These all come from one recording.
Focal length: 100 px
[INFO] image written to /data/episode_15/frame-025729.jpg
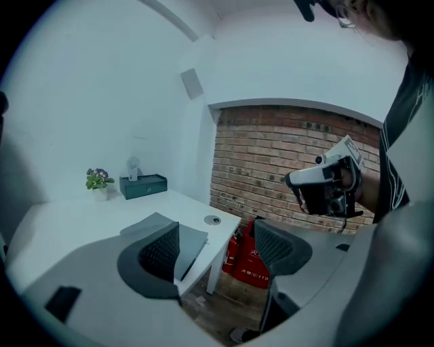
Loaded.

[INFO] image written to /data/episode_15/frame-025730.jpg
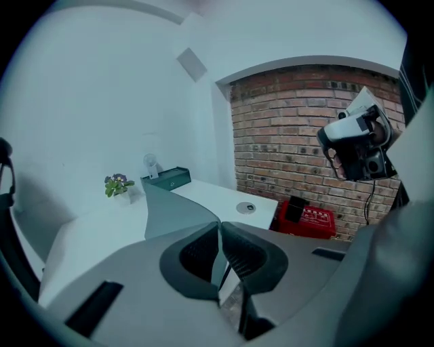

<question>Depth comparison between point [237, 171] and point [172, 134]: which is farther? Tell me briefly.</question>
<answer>Point [237, 171], by depth.</answer>
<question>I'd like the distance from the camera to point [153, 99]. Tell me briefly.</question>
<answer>The depth is 44.6 centimetres.</answer>
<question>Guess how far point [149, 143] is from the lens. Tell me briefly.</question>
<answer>48.5 centimetres from the camera.</answer>
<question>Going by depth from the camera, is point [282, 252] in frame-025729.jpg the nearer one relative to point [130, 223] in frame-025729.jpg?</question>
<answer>Yes</answer>
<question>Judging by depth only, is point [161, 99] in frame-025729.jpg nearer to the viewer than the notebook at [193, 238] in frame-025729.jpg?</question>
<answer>No</answer>
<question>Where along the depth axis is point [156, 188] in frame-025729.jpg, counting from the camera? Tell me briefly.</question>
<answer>51.1 centimetres, roughly.</answer>
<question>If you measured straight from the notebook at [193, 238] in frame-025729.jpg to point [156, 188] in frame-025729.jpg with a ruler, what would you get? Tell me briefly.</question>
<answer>I'd say 38.7 centimetres.</answer>
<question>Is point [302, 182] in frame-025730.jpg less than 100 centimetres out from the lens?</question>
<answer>Yes</answer>
